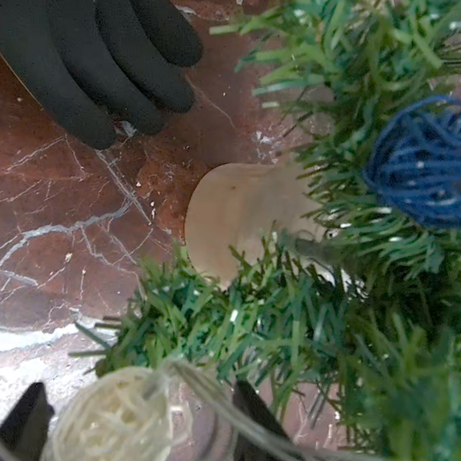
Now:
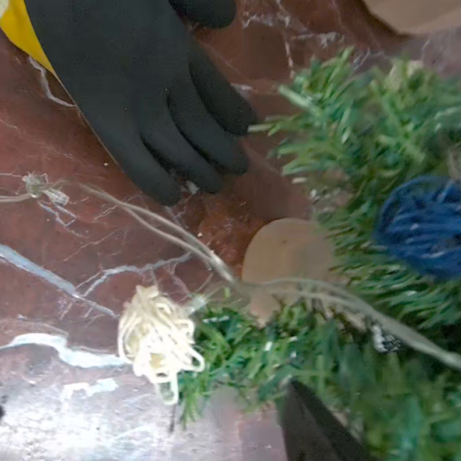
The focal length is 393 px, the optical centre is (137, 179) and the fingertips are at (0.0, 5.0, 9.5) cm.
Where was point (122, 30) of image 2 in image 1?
out of view
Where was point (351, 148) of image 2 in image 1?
[341, 57]
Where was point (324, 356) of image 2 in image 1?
[297, 322]
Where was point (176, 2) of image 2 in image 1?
out of view
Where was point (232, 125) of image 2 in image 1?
[174, 54]
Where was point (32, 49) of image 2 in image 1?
out of view
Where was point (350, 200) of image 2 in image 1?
[338, 127]
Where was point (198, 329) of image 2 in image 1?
[146, 302]
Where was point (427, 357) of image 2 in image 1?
[407, 311]
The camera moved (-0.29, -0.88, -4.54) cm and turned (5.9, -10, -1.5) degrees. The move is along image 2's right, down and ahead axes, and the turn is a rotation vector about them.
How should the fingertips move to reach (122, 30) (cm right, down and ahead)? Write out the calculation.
Same point in image 1: out of view, so can't triangulate
Depth ≈ 22.9 cm
Right of the camera ≈ -0.9 cm
Down from the camera ≈ -8.2 cm
From the fingertips = (right, down, depth) − fingertips = (-0.9, -8.2, 22.9) − (0.0, 5.0, 9.5) = (-0.9, -13.2, 13.4) cm
Is that point where the fingertips would close? no
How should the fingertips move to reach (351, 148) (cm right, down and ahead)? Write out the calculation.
Same point in image 1: (341, 57)
Lens distortion: small
Corrected for the turn = (341, 57) rotated by (-5.9, 10, 1.5) degrees = (433, 96)
Parallax in x = 433 − 351 = 82 px
Pixels from centre = 433 − 137 = 296 px
Depth = (focal length × move right − pixels from centre × move ahead) / parallax = (393 × (-0.29) − 296 × (-4.54)) / 82 = (-113.97 − (-1343.84)) / 82 = 1229.87 / 82 = 15.0 cm
Right of the camera = (x − centre x) × depth / focal length = (351 − 137) × 15.0 / 393 = 8.2 cm
Down from the camera = (y − centre y) × depth / focal length = (148 − 179) × 15.0 / 393 = -1.2 cm
From the fingertips = (right, down, depth) − fingertips = (8.2, -1.2, 15.0) − (0.0, 5.0, 9.5) = (8.2, -6.2, 5.5) cm
Is that point where the fingertips would close? no
